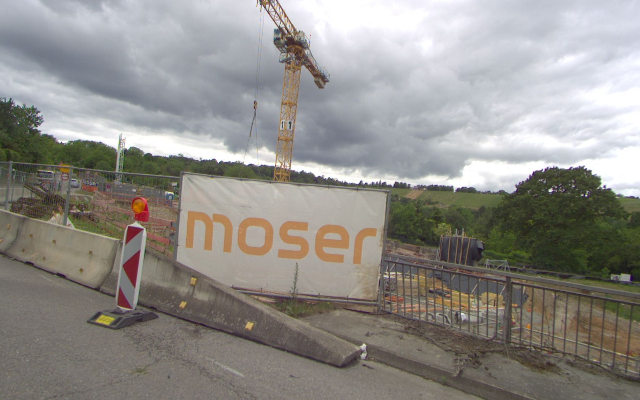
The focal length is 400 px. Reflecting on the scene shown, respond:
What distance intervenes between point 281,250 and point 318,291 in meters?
0.91

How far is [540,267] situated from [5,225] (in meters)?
88.8

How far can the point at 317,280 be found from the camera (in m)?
6.56

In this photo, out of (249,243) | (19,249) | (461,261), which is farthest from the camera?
(461,261)

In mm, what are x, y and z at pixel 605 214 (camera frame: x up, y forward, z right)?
(-2696, 76408, 51775)

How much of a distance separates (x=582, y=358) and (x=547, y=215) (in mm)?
51175

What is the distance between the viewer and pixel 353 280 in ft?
21.8

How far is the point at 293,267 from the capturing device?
653 centimetres

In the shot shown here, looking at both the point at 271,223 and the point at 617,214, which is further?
the point at 617,214

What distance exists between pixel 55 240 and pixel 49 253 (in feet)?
0.85

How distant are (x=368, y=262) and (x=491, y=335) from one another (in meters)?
31.0

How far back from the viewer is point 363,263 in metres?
6.65

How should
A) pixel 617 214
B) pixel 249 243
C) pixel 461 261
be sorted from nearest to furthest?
1. pixel 249 243
2. pixel 461 261
3. pixel 617 214

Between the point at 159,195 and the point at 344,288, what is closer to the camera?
the point at 344,288

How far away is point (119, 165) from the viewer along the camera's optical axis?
55.1m

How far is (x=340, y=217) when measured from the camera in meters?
6.60

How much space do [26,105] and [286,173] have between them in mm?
56038

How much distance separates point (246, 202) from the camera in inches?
257

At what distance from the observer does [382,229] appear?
6673 millimetres

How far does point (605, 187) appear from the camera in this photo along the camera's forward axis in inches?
2917

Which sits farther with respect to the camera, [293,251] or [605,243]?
[605,243]

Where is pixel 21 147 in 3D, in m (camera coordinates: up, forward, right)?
(7.94, 61.28, -46.69)

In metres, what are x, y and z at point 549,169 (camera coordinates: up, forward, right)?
(5.71, 82.47, 44.88)
